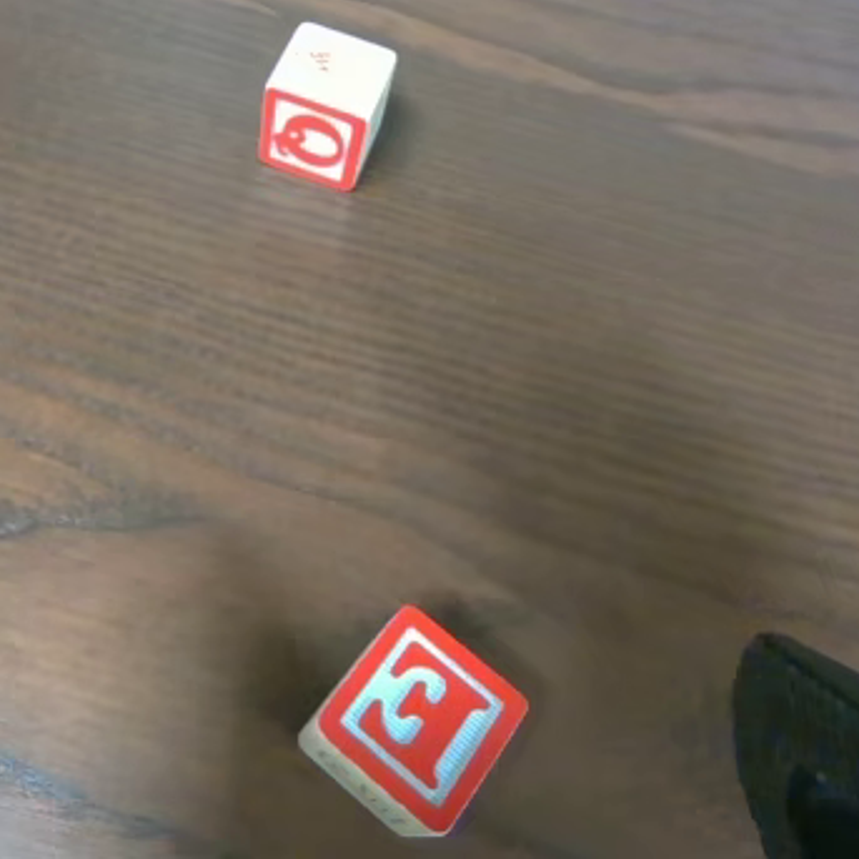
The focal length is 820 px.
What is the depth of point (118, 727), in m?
0.166
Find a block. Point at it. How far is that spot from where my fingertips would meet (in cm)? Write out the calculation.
Where the fingertips would meet: pixel (326, 703), depth: about 9.5 cm
Block: pixel (421, 712), depth: about 15.0 cm
Forward = object depth - fingertip depth = 15.0 - 9.5 = 5.5 cm
Right of the fingertips: about 1.7 cm
Down from the fingertips: about 2.2 cm
Straight-line distance = sqrt(forward^2 + right^2 + down^2) = sqrt(5.5^2 + 1.7^2 + 2.2^2) = 6.2 cm
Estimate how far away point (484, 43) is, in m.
0.285
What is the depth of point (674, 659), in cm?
18.9
